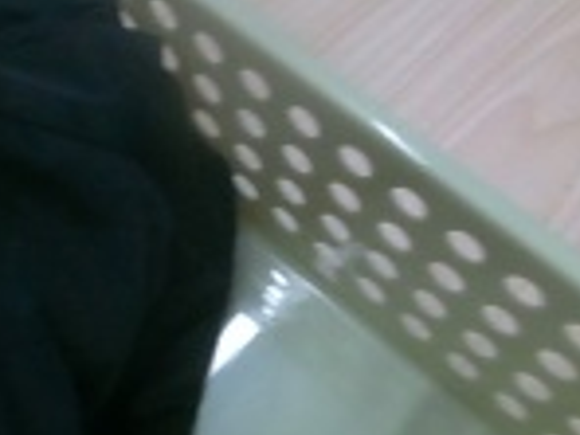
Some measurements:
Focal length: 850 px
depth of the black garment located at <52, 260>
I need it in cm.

Estimated at 15.4 centimeters.

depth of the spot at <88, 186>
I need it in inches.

I'd estimate 6.7 inches.

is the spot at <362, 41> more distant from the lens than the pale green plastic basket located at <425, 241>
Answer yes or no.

yes

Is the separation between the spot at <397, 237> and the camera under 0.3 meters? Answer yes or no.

yes

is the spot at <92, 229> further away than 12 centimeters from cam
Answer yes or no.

yes

